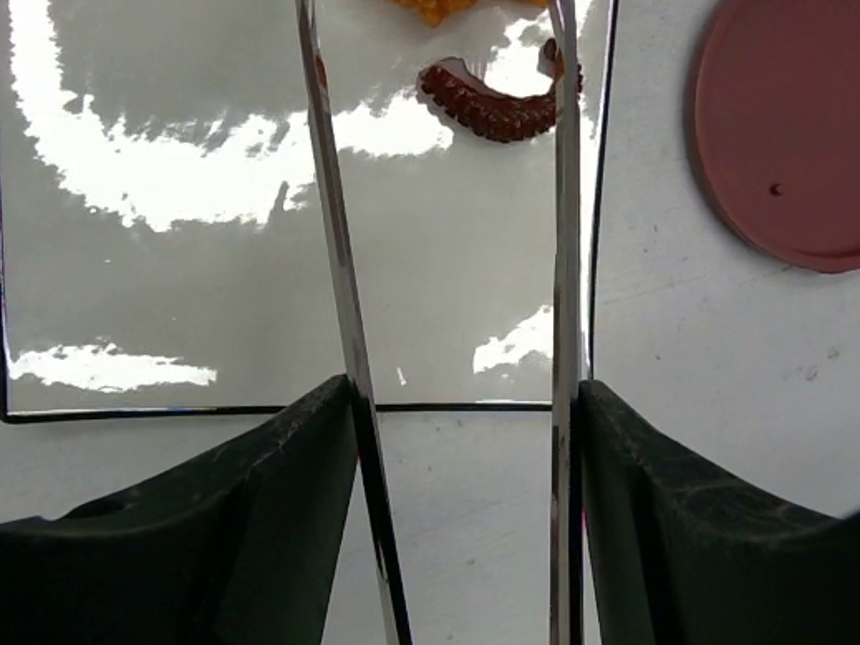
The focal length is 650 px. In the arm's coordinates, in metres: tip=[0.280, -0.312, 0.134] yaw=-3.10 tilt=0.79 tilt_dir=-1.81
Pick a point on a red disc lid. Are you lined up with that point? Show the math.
Red disc lid: pixel (842, 77)
Going straight down, the gripper lands at: (400, 324)
Gap right in the image ≈ 0.201 m
Gap up in the image ≈ 0.106 m
Image right, in the arm's axes = (cos(yaw), sin(yaw)) = (cos(-3.10), sin(-3.10)) = (-0.999, -0.042)
Image up, in the arm's axes = (-sin(yaw), cos(yaw)) = (0.042, -0.999)
Move = gap right × image right + gap up × image up = 0.201 × (-0.999, -0.042) + 0.106 × (0.042, -0.999) = (-0.196, -0.114) m
New position = tip + move = (0.280, -0.312) + (-0.196, -0.114) = (0.084, -0.426) m
Distance to move = √((-0.196)² + (-0.114)²) = 0.227 m
Lined up (within 0.02 m)? 0.227 ≥ 0.02, so no
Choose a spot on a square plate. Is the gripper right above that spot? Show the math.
Square plate: pixel (164, 287)
Going straight down, the gripper lands at: (400, 324)
Gap right in the image ≈ -0.084 m
Gap up in the image ≈ 0.017 m
Image right, in the arm's axes = (cos(yaw), sin(yaw)) = (cos(-3.10), sin(-3.10)) = (-0.999, -0.042)
Image up, in the arm's axes = (-sin(yaw), cos(yaw)) = (0.042, -0.999)
Move = gap right × image right + gap up × image up = -0.084 × (-0.999, -0.042) + 0.017 × (0.042, -0.999) = (0.085, -0.013) m
New position = tip + move = (0.280, -0.312) + (0.085, -0.013) = (0.365, -0.325) m
Distance to move = √(0.085² + (-0.013)²) = 0.086 m
Lined up (within 0.02 m)? 0.086 ≥ 0.02, so no
